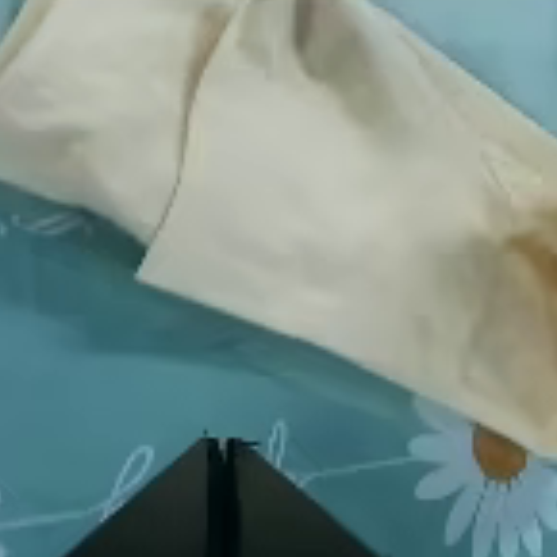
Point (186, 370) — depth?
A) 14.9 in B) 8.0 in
A
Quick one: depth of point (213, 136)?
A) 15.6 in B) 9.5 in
A
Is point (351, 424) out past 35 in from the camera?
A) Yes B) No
B
